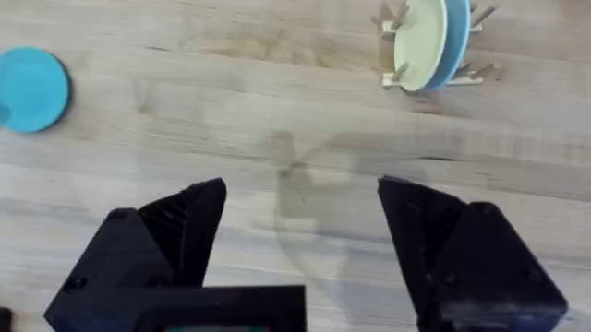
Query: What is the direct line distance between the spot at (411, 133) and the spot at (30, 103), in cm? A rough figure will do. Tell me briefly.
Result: The straight-line distance between the spot at (411, 133) and the spot at (30, 103) is 51 cm.
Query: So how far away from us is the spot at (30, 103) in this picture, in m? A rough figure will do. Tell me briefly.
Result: Relative to the camera, the spot at (30, 103) sits at a depth of 0.46 m.
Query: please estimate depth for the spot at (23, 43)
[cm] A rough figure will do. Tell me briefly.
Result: Seen from the camera, the spot at (23, 43) lies at a depth of 46 cm.
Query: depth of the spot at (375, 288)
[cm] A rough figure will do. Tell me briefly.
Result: From the viewpoint of this photo, the spot at (375, 288) is 45 cm away.
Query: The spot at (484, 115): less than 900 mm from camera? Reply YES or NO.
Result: YES.
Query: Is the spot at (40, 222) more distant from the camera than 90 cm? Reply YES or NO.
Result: NO.
